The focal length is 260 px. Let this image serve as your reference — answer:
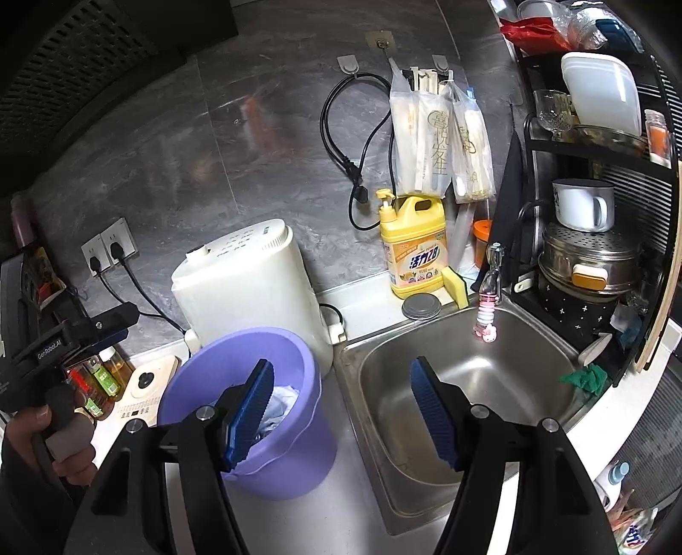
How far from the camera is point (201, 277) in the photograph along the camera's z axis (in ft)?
1.002

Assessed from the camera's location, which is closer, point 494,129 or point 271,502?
point 271,502

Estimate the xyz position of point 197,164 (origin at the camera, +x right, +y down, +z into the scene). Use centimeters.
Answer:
(-28.8, -25.7, 42.4)

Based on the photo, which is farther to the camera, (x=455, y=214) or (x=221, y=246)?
(x=455, y=214)

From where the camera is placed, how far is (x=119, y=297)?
488 mm

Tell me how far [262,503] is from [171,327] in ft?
1.593

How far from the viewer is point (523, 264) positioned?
462 mm

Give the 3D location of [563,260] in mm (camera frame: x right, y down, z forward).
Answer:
(388, -56, 332)

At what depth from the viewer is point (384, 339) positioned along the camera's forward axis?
497 millimetres

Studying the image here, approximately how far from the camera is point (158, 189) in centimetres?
42.0

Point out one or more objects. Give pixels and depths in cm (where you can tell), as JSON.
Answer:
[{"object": "steel sink", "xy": [469, 376], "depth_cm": 53.6}, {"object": "white mug", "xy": [582, 205]}, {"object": "steel pot", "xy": [592, 261]}]

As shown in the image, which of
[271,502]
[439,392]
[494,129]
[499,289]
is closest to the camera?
[439,392]

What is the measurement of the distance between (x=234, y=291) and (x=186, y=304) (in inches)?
3.25

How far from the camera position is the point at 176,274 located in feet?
1.091

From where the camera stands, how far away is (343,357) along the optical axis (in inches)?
18.64

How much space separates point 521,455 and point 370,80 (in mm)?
610

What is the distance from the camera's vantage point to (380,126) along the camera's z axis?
0.467m

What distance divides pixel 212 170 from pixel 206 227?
4.73 inches
